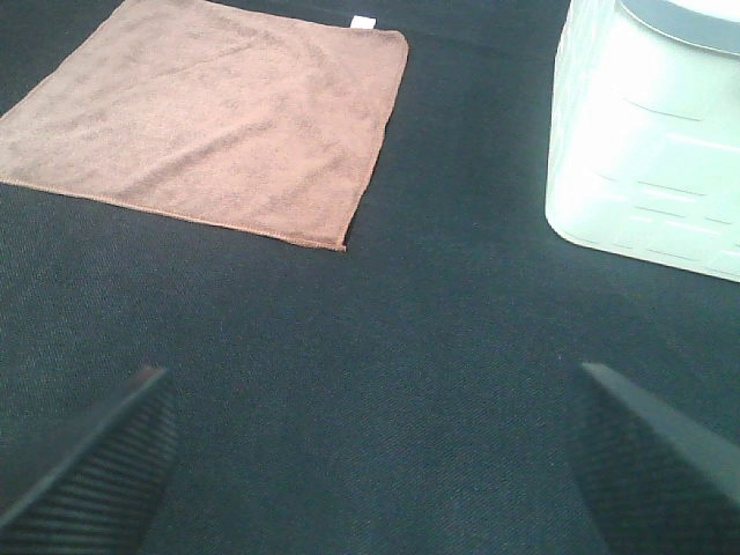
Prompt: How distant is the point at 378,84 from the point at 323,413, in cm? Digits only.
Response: 36.3

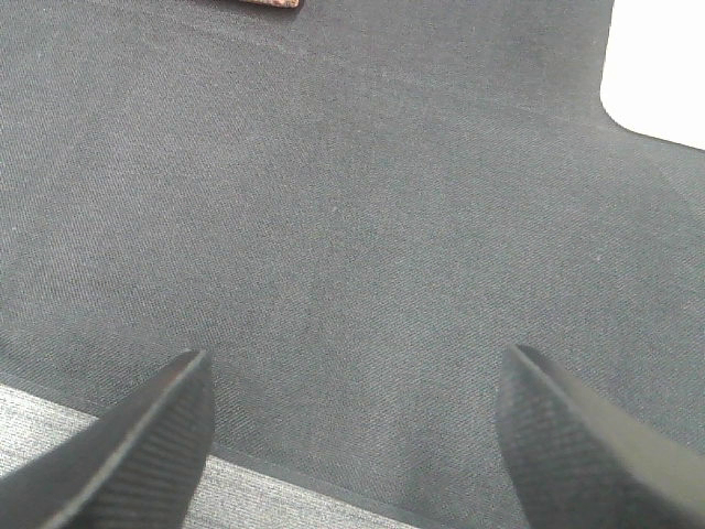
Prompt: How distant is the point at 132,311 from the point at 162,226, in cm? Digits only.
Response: 6.1

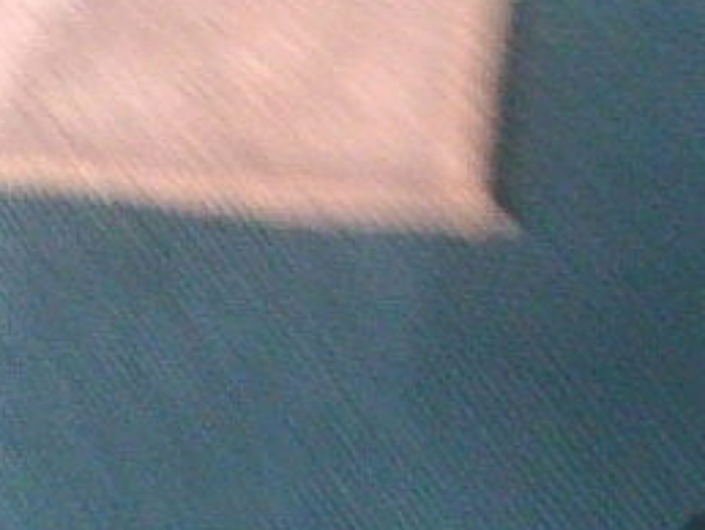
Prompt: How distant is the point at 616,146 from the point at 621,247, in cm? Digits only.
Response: 1.5

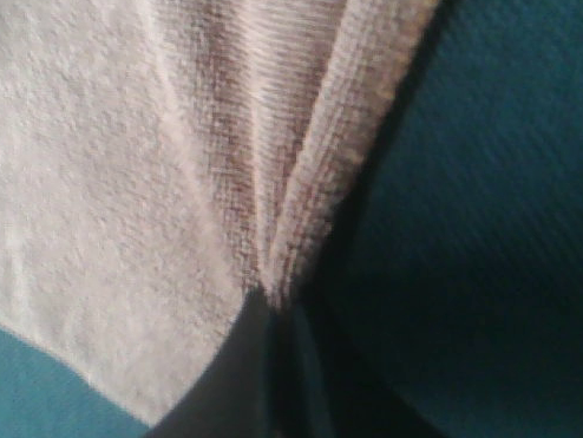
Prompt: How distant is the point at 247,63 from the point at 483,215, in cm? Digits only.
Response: 5.2

